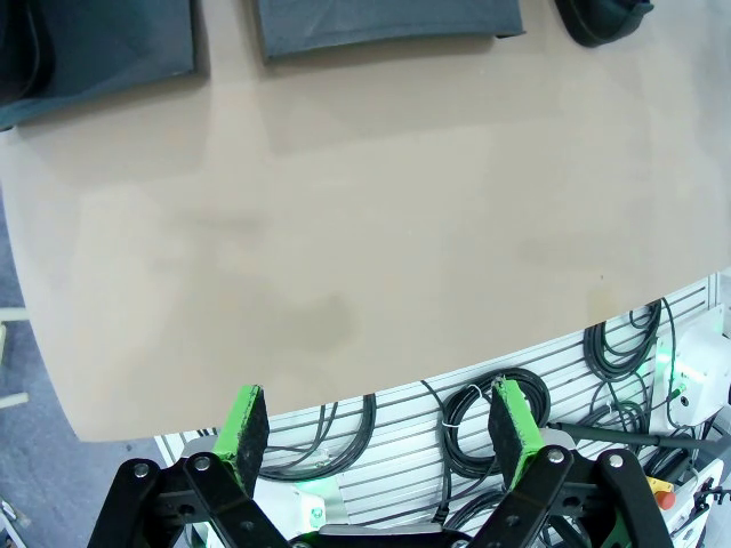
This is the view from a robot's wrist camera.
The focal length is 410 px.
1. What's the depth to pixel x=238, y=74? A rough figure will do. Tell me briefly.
The depth of pixel x=238, y=74 is 12 in.
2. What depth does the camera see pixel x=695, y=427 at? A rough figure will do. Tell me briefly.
From the lens, pixel x=695, y=427 is about 26 in away.
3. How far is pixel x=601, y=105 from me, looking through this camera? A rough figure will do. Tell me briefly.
Pixel x=601, y=105 lies at roughly 15 in from the camera.
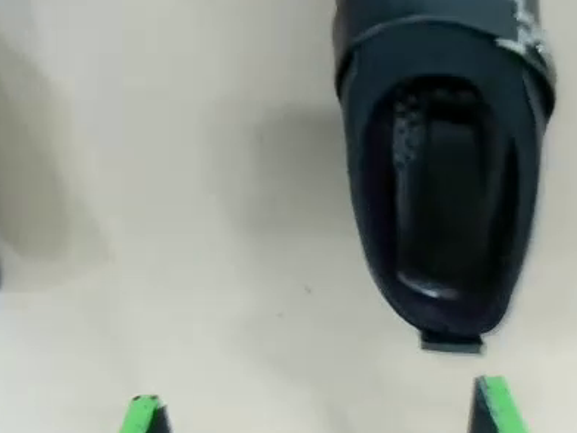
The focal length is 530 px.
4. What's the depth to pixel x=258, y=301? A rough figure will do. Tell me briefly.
The depth of pixel x=258, y=301 is 12 in.
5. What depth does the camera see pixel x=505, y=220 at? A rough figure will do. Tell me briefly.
From the lens, pixel x=505, y=220 is about 7 in away.
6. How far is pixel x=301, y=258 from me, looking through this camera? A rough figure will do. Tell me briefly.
Pixel x=301, y=258 lies at roughly 12 in from the camera.
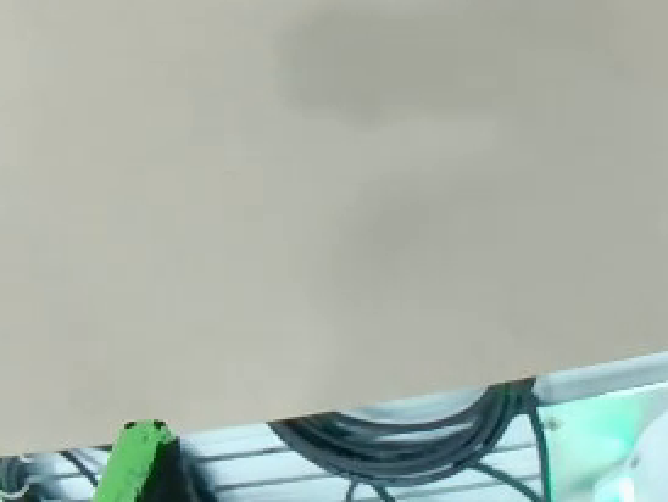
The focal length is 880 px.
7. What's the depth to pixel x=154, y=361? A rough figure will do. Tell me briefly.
The depth of pixel x=154, y=361 is 14 in.
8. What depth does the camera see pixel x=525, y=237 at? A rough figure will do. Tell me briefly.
From the lens, pixel x=525, y=237 is about 11 in away.
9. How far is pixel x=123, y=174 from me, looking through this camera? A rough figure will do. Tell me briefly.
Pixel x=123, y=174 lies at roughly 12 in from the camera.
